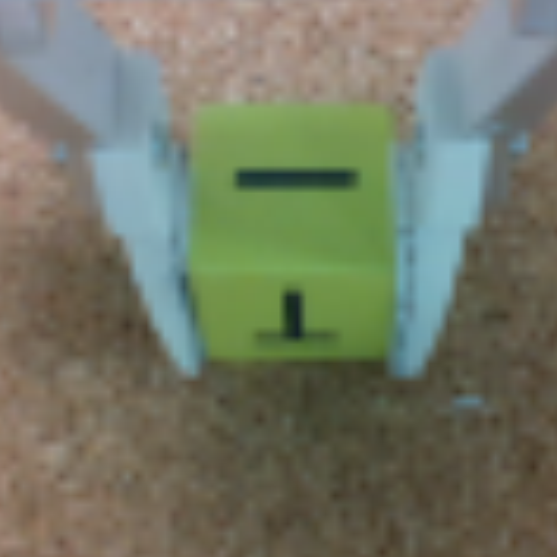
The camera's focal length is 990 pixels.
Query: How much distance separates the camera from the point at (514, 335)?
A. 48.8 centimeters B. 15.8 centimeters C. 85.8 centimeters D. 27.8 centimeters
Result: B
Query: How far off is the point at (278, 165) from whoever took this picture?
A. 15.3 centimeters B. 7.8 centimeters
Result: A
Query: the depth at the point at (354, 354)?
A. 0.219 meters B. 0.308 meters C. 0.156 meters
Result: C
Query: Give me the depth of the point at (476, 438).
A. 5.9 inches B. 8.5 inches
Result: A
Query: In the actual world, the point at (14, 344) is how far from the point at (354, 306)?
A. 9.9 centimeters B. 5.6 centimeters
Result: B
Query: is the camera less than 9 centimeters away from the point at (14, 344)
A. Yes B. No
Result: B
